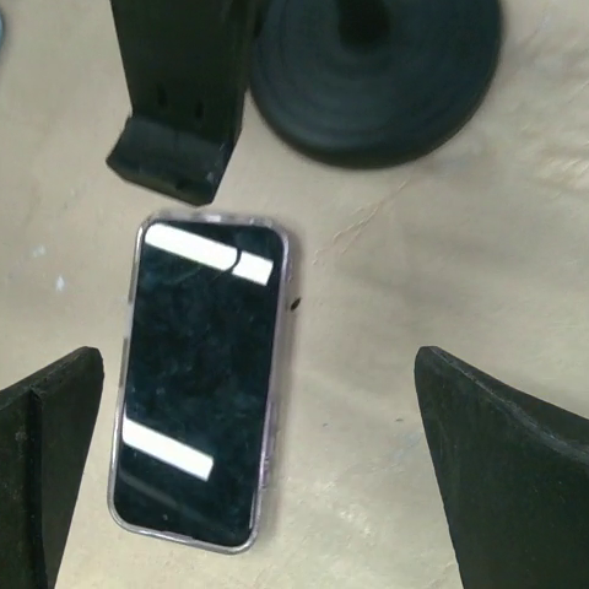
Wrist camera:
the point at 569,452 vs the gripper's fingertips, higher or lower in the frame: lower
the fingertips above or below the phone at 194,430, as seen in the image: above
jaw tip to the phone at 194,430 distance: 11 centimeters
